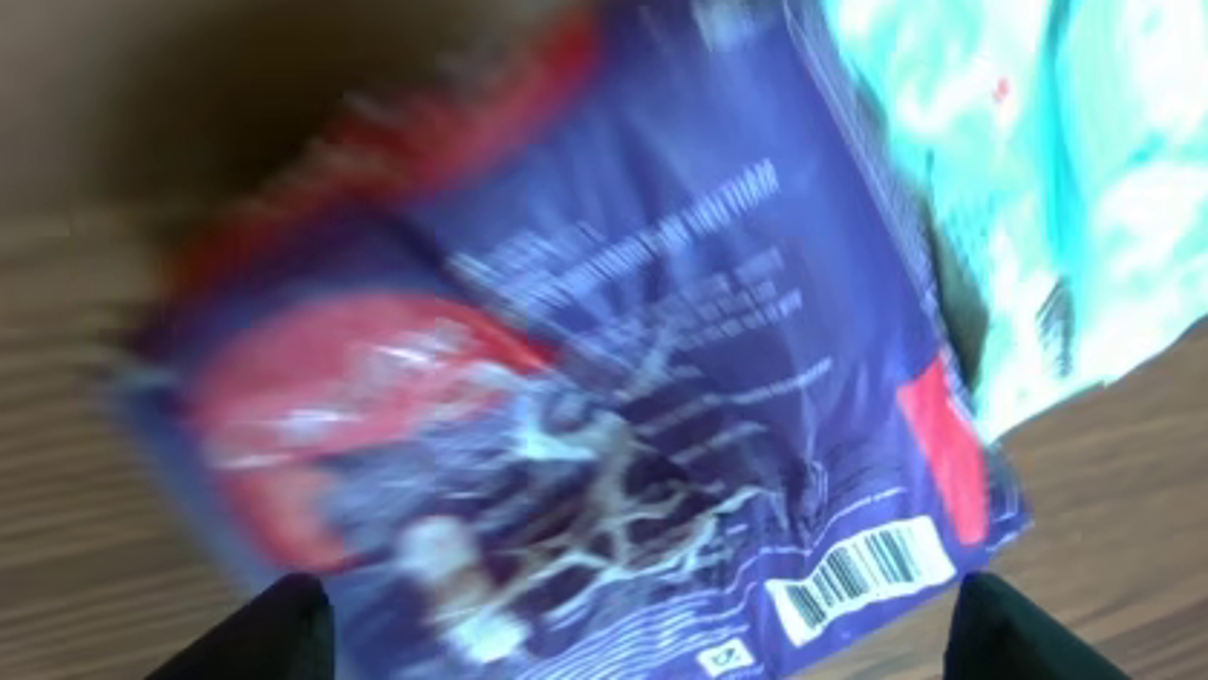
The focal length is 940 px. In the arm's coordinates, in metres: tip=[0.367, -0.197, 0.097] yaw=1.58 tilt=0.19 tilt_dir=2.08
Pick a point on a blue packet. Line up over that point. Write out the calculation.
Blue packet: at (540, 384)
Spot straight below the gripper: (566, 422)
Gap right in the image ≈ -0.004 m
Gap up in the image ≈ 0.007 m
Image right, in the arm's axes = (cos(yaw), sin(yaw)) = (cos(1.58), sin(1.58)) = (-0.009, 1.000)
Image up, in the arm's axes = (-sin(yaw), cos(yaw)) = (-1.000, -0.009)
Move = gap right × image right + gap up × image up = -0.004 × (-0.009, 1.000) + 0.007 × (-1.000, -0.009) = (-0.007, -0.004) m
New position = tip + move = (0.367, -0.197) + (-0.007, -0.004) = (0.360, -0.201) m
Length of the move = √((-0.007)² + (-0.004)²) = 0.008 m
Lined up before moving (within 0.02 m)? 0.008 < 0.02, so yes
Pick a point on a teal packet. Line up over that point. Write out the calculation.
Teal packet: at (1027, 1)
Spot straight below the gripper: (566, 422)
Gap right in the image ≈ 0.082 m
Gap up in the image ≈ 0.057 m
Image right, in the arm's axes = (cos(yaw), sin(yaw)) = (cos(1.58), sin(1.58)) = (-0.009, 1.000)
Image up, in the arm's axes = (-sin(yaw), cos(yaw)) = (-1.000, -0.009)
Move = gap right × image right + gap up × image up = 0.082 × (-0.009, 1.000) + 0.057 × (-1.000, -0.009) = (-0.058, 0.081) m
New position = tip + move = (0.367, -0.197) + (-0.058, 0.081) = (0.309, -0.116) m
Length of the move = √((-0.058)² + 0.081²) = 0.100 m
Lined up before moving (within 0.02 m)? 0.100 ≥ 0.02, so no
